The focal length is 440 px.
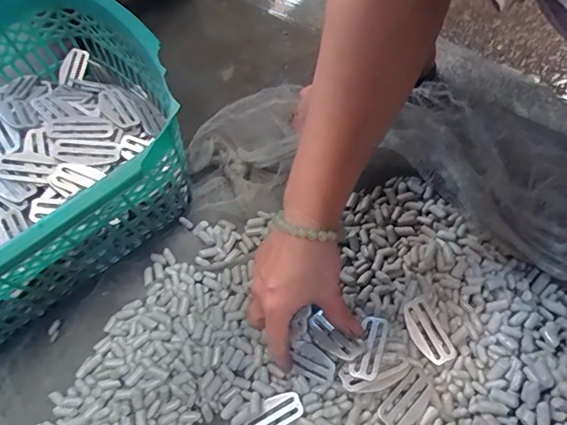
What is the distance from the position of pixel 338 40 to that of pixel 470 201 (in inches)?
8.51

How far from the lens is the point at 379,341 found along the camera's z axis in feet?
1.258

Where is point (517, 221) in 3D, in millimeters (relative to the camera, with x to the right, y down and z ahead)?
(228, 9, 426)

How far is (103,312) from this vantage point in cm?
46.2

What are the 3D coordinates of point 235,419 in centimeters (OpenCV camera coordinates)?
(-4.3, 18.7, 40.3)

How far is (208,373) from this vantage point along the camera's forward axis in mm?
418

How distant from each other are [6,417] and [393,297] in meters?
0.385

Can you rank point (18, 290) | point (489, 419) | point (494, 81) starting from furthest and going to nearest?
point (494, 81) → point (18, 290) → point (489, 419)

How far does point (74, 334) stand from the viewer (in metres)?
0.459

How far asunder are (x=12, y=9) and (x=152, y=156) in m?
0.289

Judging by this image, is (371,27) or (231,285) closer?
(371,27)

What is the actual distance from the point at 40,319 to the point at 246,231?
228 millimetres

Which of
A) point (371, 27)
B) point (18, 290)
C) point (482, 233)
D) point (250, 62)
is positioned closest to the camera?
point (371, 27)

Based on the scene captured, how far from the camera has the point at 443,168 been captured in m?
0.461

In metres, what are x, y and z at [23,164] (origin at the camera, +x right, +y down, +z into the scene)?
(-0.243, -0.045, 0.421)

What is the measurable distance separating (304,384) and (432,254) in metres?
0.182

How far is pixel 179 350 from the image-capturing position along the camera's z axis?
0.430 m

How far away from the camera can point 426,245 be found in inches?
17.93

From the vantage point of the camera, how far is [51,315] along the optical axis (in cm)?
46.6

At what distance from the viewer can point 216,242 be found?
0.490m

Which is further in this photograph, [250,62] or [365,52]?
[250,62]

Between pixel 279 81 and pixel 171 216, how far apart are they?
0.244 meters

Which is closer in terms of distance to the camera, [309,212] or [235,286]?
[309,212]
